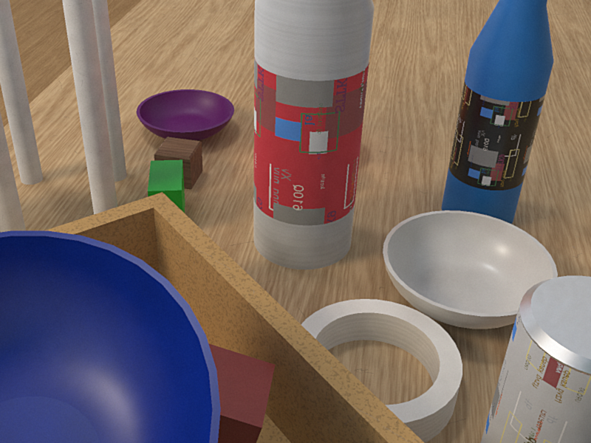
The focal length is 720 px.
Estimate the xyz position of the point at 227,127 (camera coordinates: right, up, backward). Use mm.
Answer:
(-68, 93, -715)

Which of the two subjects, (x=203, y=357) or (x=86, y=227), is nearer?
(x=203, y=357)

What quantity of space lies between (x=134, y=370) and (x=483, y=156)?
33.0 cm

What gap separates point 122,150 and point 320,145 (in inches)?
8.47

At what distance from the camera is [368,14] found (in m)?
0.444

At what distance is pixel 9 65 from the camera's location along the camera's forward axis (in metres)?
0.555

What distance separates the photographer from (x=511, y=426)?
1.112 ft

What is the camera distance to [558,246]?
569 millimetres

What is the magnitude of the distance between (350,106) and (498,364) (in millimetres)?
191

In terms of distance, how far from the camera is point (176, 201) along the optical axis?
548mm

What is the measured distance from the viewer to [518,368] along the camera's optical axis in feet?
1.068

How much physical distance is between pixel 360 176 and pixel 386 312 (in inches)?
8.22

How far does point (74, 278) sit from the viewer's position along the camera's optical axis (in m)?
0.329

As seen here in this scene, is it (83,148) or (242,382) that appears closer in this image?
(242,382)

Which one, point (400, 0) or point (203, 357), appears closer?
point (203, 357)

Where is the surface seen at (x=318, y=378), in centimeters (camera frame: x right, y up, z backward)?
(1.1, -7.6, -35.0)

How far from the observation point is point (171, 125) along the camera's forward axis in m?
0.704
